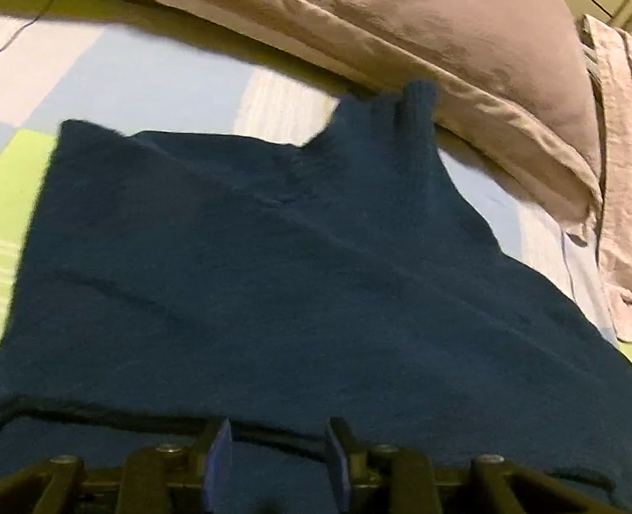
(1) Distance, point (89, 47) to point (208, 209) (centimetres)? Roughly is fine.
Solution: ~22 centimeters.
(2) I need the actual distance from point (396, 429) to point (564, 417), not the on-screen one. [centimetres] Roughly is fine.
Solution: ~15 centimeters.
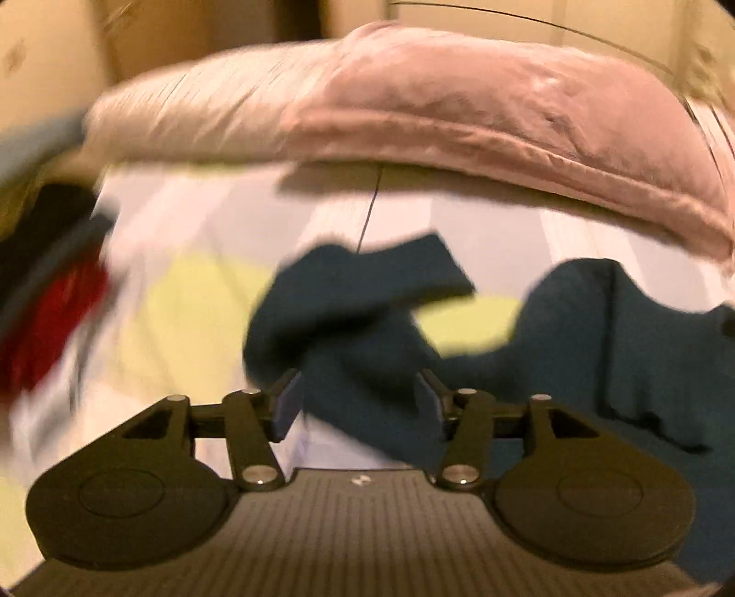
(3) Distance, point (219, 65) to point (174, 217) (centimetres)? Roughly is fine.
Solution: ~36 centimeters.
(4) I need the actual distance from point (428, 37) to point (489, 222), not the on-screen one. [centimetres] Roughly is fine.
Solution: ~30 centimeters.
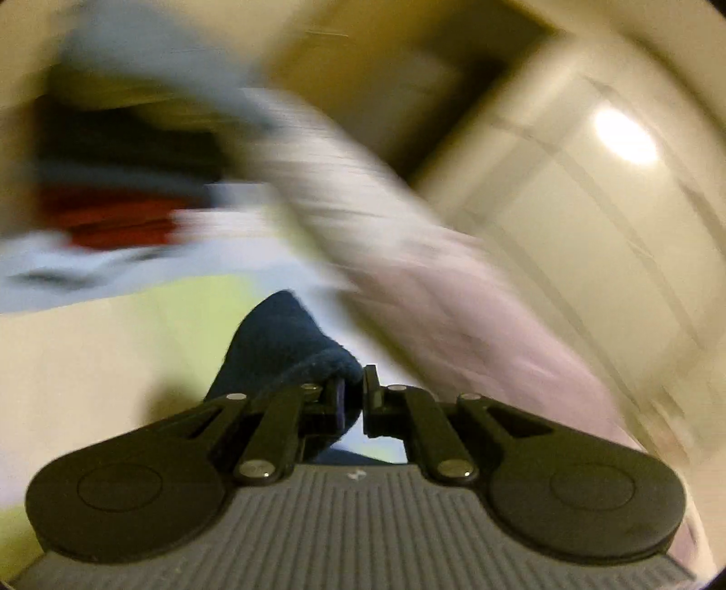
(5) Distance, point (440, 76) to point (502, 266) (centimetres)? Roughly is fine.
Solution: ~121 centimeters.
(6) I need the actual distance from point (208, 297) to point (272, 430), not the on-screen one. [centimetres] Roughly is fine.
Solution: ~34 centimeters.
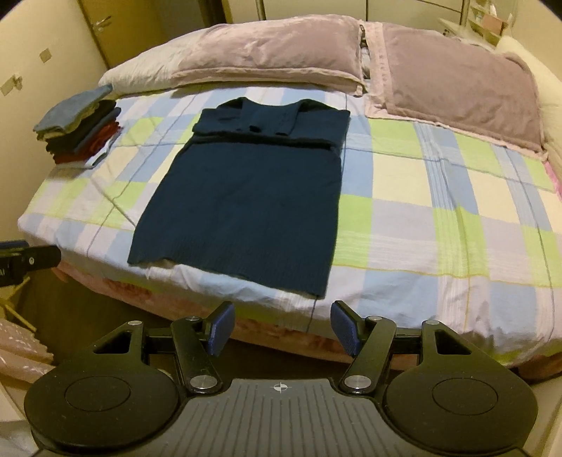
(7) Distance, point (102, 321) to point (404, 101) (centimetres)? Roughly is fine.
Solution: ~151 centimeters.
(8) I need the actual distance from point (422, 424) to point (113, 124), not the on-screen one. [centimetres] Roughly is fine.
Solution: ~110 centimeters.
